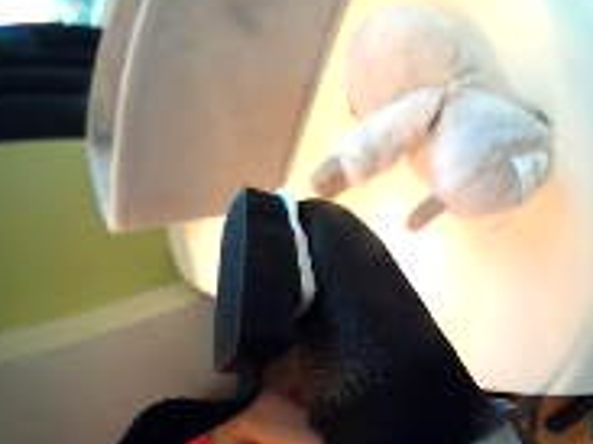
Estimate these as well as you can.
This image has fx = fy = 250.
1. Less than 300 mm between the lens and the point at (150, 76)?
Yes
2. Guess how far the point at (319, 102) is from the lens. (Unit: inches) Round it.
10 in.
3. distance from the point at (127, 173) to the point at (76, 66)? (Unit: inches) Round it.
I'd say 21 in.
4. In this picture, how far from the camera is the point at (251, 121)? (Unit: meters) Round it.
Depth: 0.21 m.
